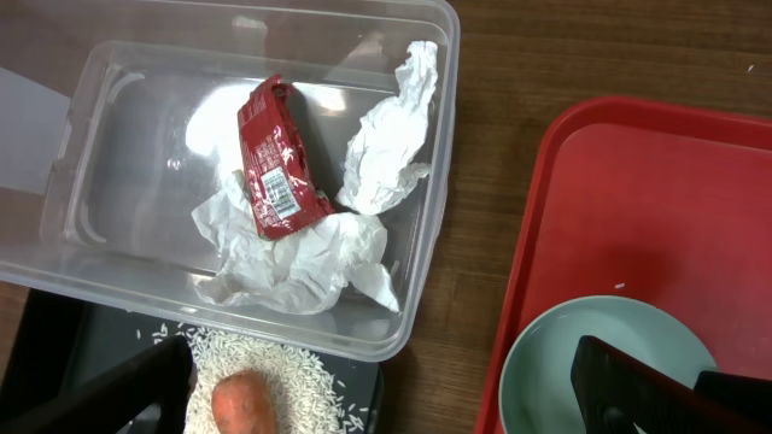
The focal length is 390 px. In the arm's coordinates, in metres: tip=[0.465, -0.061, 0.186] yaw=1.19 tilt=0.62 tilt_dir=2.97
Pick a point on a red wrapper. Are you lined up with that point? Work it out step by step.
Red wrapper: at (291, 205)
Spot straight below the gripper: (411, 319)
Offset right in the picture ≈ -0.086 m
Offset up in the picture ≈ 0.066 m
Picture right, in the arm's axes = (cos(yaw), sin(yaw)) = (cos(1.19), sin(1.19)) = (0.372, 0.928)
Picture up, in the arm's axes = (-sin(yaw), cos(yaw)) = (-0.928, 0.372)
Move = offset right * picture right + offset up * picture up = -0.086 * (0.372, 0.928) + 0.066 * (-0.928, 0.372) = (-0.093, -0.055) m
New position = tip + move = (0.465, -0.061) + (-0.093, -0.055) = (0.372, -0.116) m
Length of the move = sqrt((-0.093)^2 + (-0.055)^2) = 0.108 m
Lined up (within 0.02 m)? 0.108 >= 0.02, so no
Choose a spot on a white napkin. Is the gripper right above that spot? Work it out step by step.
White napkin: at (379, 176)
Spot straight below the gripper: (411, 319)
Offset right in the picture ≈ -0.026 m
Offset up in the picture ≈ 0.083 m
Picture right, in the arm's axes = (cos(yaw), sin(yaw)) = (cos(1.19), sin(1.19)) = (0.372, 0.928)
Picture up, in the arm's axes = (-sin(yaw), cos(yaw)) = (-0.928, 0.372)
Move = offset right * picture right + offset up * picture up = -0.026 * (0.372, 0.928) + 0.083 * (-0.928, 0.372) = (-0.087, 0.007) m
New position = tip + move = (0.465, -0.061) + (-0.087, 0.007) = (0.378, -0.054) m
Length of the move = sqrt((-0.087)^2 + 0.007^2) = 0.087 m
Lined up (within 0.02 m)? 0.087 >= 0.02, so no
